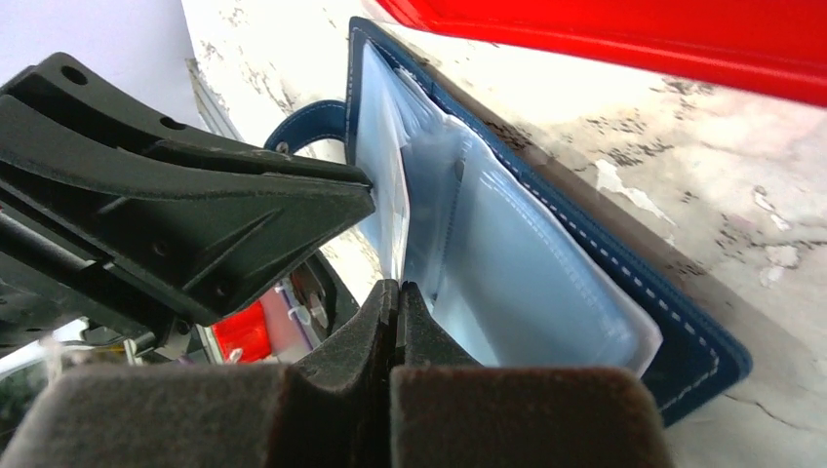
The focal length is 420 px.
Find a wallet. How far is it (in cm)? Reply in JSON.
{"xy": [543, 294], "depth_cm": 11.6}
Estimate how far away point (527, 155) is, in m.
0.114
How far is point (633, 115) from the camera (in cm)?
8.7
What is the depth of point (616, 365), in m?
0.099
